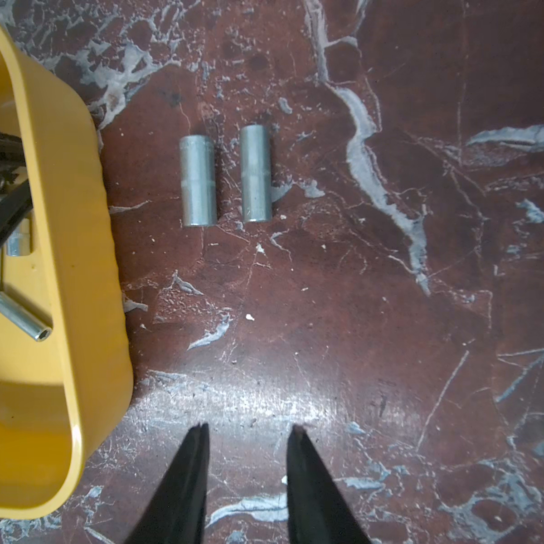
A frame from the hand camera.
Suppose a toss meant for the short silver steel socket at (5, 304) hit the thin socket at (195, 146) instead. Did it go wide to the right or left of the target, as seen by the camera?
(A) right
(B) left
(A) right
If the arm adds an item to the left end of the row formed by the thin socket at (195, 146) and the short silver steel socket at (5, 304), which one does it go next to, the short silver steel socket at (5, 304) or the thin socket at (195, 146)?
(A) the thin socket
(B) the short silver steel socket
(B) the short silver steel socket
